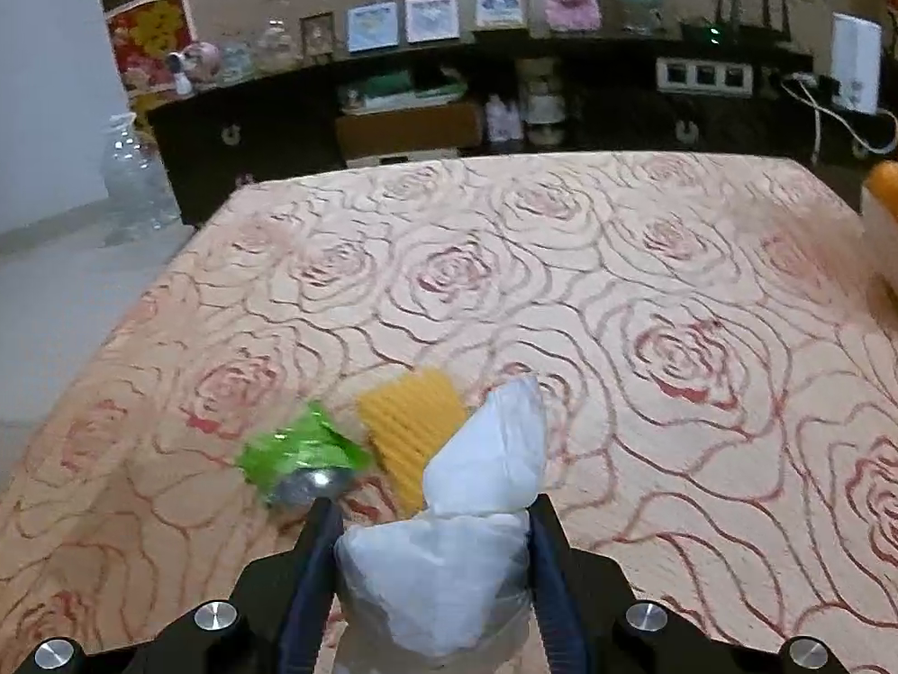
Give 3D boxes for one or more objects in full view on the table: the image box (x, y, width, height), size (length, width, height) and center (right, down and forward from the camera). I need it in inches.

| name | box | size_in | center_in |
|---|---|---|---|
| green plastic wrapper | [236, 402, 134, 94] | [2.0, 2.0, 0.9] | [-2.7, 2.2, 9.5] |

